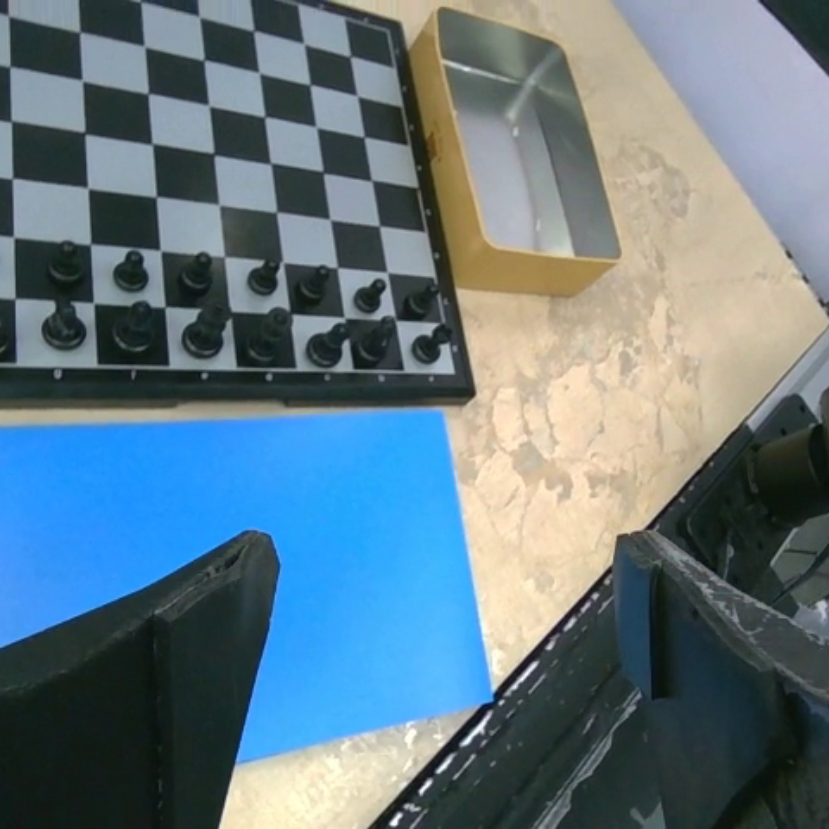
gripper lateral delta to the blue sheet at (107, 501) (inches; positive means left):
6.5
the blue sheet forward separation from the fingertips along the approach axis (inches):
4.6
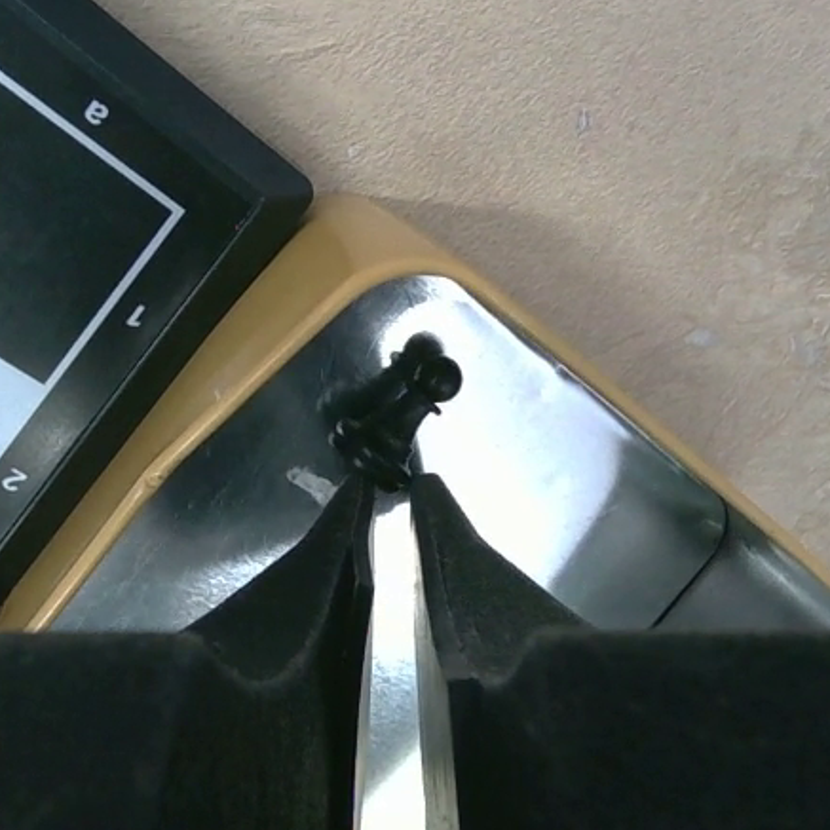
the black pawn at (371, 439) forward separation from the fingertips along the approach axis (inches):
0.2
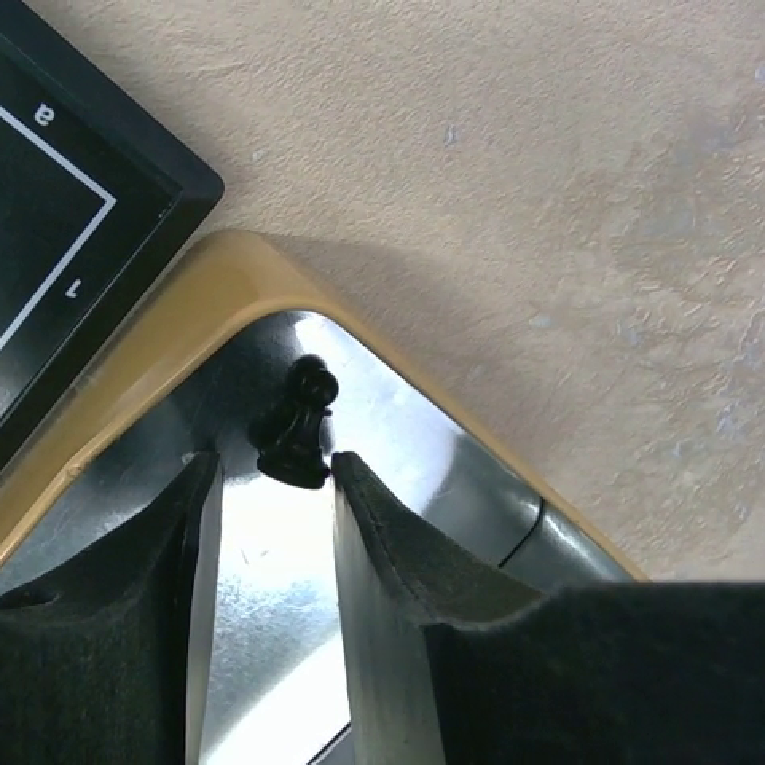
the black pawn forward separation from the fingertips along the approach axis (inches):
0.2
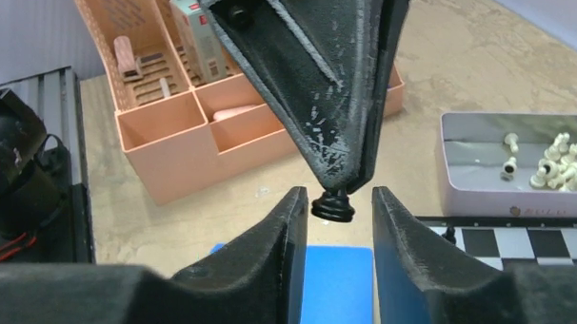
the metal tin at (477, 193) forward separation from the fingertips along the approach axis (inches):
5.3
